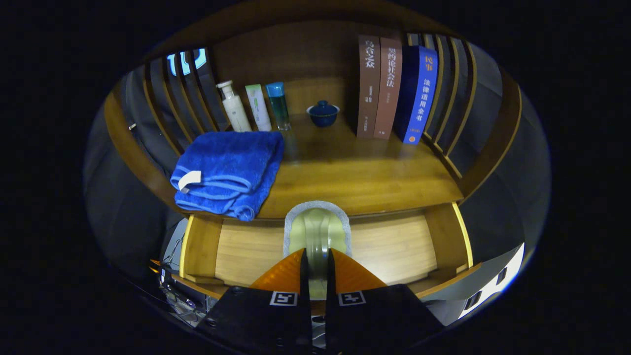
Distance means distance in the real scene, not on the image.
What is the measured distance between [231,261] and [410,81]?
549 millimetres

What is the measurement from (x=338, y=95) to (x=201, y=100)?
360 mm

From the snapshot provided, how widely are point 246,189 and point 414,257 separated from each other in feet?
1.10

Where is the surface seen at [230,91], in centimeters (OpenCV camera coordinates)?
(-19.7, -23.5, 25.9)

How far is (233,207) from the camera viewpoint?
201 mm

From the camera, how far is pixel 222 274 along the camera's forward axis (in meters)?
0.25

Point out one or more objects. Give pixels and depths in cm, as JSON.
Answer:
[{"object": "white-and-green tube", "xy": [258, 106], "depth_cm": 30.7}, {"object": "teal bottle", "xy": [277, 104], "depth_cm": 30.0}, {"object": "wooden drawer", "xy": [395, 246], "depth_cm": 27.5}, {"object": "dark blue lidded cup", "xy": [323, 113], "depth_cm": 33.1}, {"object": "white pump bottle", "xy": [233, 106], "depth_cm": 28.6}, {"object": "countertop", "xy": [355, 177], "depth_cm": 25.9}]

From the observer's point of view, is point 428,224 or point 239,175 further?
point 428,224

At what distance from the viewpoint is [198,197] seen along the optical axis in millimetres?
201

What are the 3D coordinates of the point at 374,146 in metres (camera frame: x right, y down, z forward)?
(0.114, -0.090, 0.315)

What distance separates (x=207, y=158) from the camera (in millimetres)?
225

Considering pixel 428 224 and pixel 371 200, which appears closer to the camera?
pixel 371 200

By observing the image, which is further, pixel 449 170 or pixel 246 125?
pixel 246 125

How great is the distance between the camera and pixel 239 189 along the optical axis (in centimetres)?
20.2

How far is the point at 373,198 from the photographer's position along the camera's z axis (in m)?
0.23

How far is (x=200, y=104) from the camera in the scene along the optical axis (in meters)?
0.26

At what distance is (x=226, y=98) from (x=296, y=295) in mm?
401

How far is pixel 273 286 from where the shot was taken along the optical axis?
7.3 cm
